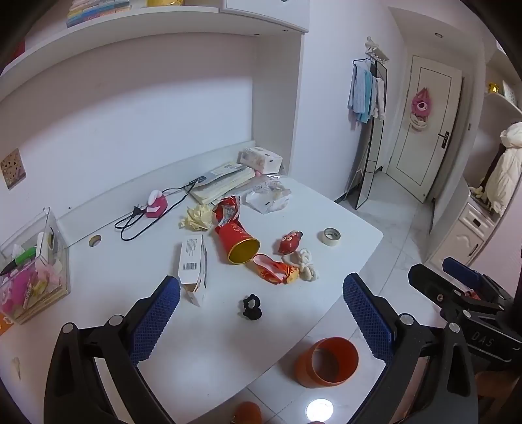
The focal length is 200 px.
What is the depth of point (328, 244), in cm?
47.7
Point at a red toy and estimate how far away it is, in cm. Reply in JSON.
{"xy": [289, 245], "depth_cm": 43.7}
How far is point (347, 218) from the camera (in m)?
0.563
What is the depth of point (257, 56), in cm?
52.6
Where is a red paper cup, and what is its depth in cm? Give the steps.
Pixel: (240, 245)
Opposite edges: (227, 255), (245, 231)
Apparent size = √((245 − 227)² + (255 − 231)²) = 30 px
Real size ≈ 6.4 cm
Depth = focal length × real size ÷ apparent size = 200 × 6.4 ÷ 30 = 42.7 cm
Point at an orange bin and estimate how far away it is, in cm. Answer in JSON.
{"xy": [339, 351], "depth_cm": 75.8}
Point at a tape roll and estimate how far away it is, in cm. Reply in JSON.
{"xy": [330, 234], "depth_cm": 50.2}
